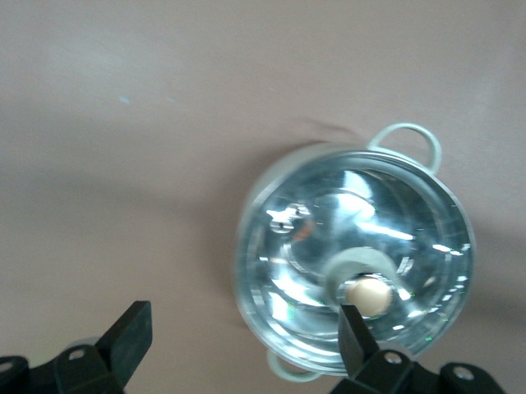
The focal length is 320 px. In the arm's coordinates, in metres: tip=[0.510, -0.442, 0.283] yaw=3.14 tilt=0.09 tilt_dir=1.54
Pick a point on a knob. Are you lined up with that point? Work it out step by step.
Knob: pixel (368, 296)
Spot straight below the gripper: (255, 235)
Error right in the image ≈ 0.094 m
Error up in the image ≈ -0.036 m
Image right, in the arm's axes = (cos(yaw), sin(yaw)) = (cos(3.14), sin(3.14)) = (-1.000, 0.002)
Image up, in the arm's axes = (-sin(yaw), cos(yaw)) = (-0.002, -1.000)
Move = error right · image right + error up · image up = 0.094 · (-1.000, 0.002) + (-0.036) · (-0.002, -1.000) = (-0.094, 0.036) m
New position = tip + move = (0.510, -0.442) + (-0.094, 0.036) = (0.416, -0.406) m
Distance to move = √((-0.094)² + 0.036²) = 0.101 m
Lined up (within 0.02 m)? 0.101 ≥ 0.02, so no
